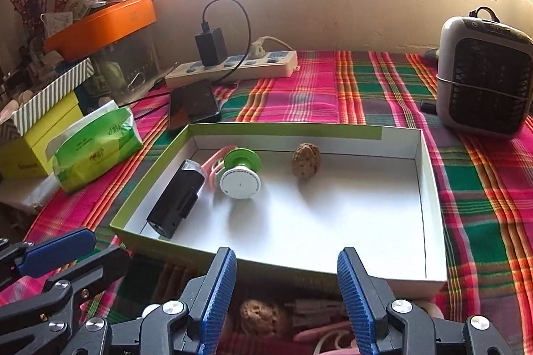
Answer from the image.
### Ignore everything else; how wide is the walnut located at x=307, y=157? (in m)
0.025m.

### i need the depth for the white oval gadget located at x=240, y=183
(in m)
0.225m.

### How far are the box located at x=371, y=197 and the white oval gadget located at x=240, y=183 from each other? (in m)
0.109m.

